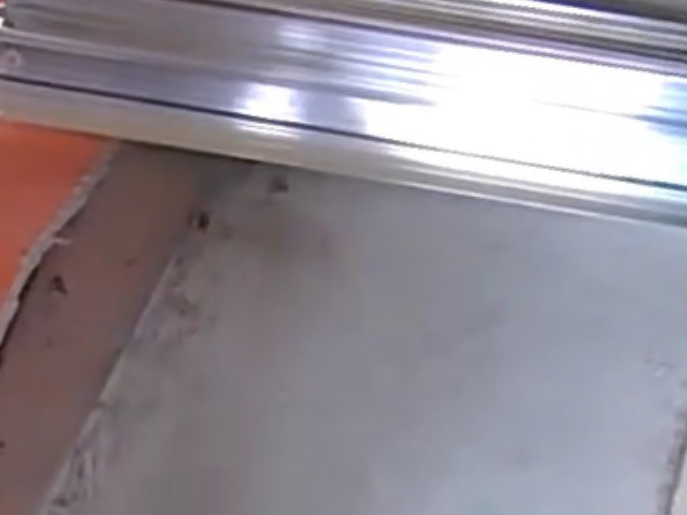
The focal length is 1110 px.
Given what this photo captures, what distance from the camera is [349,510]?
430 millimetres

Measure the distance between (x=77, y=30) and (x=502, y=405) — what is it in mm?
248

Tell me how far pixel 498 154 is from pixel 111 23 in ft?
0.601

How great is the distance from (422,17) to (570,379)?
16.8cm

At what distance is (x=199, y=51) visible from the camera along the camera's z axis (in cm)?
49.0

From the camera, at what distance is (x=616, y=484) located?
43.3 cm

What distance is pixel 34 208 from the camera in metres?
0.461

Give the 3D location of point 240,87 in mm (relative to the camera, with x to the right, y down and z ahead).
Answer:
(-46, -76, 490)

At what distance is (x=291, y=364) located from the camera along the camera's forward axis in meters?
0.453

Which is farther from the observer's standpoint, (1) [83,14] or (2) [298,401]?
(1) [83,14]

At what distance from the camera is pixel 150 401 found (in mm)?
448

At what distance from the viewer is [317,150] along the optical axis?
0.489 metres

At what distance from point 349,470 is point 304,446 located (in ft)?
0.064

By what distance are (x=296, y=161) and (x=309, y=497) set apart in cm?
14.5

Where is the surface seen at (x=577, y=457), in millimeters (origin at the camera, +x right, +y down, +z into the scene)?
(89, 76, 437)

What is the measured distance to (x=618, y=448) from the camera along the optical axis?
17.23 inches

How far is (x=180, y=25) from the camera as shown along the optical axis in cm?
48.9

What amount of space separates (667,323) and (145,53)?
0.827 ft

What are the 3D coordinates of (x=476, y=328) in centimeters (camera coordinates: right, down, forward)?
(5.4, 2.8, 45.8)
